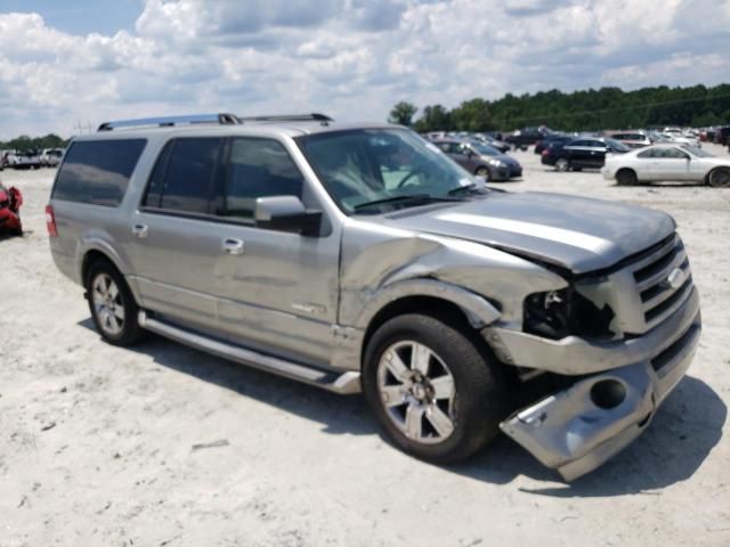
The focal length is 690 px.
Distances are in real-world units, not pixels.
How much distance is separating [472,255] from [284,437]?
171 centimetres

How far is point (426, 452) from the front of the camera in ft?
12.4

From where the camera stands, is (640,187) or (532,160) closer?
(640,187)

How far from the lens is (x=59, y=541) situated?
3.32 metres

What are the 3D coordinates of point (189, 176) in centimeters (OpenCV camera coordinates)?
(-129, -72, 507)

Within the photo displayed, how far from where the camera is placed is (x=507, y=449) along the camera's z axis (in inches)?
156

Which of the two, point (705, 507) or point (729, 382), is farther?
point (729, 382)

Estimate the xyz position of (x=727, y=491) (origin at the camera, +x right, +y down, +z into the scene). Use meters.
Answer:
(1.79, 1.08, 3.42)

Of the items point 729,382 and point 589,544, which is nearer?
point 589,544

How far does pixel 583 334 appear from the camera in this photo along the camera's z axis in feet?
11.1

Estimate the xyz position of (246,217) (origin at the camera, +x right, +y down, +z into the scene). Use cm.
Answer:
(-79, -38, 460)

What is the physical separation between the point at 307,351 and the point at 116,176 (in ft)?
8.57

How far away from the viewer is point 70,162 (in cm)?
646

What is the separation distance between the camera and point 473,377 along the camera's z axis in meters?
3.47

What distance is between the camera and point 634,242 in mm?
3596

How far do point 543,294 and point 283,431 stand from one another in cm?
192

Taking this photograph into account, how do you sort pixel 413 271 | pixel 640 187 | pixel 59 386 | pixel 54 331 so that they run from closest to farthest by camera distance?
pixel 413 271, pixel 59 386, pixel 54 331, pixel 640 187

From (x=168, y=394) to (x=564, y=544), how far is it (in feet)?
10.1

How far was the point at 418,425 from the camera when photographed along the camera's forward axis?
3.79m

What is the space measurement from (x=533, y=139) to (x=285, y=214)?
56.5 m

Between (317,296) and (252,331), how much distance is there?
0.70 meters

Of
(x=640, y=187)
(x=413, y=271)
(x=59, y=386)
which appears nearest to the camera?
(x=413, y=271)

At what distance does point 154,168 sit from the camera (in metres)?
5.41
